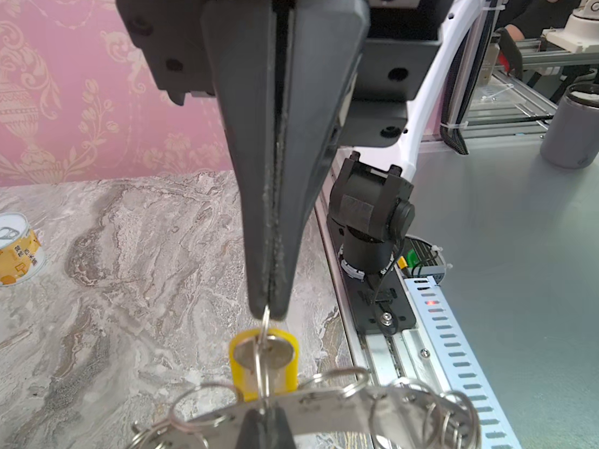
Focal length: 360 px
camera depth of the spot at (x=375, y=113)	14.5 centimeters
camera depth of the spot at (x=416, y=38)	12.2 centimeters
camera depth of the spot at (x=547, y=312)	46.4 centimeters
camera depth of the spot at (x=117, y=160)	70.4 centimeters
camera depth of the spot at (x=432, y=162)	69.6 centimeters
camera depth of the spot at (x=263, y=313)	9.5 centimeters
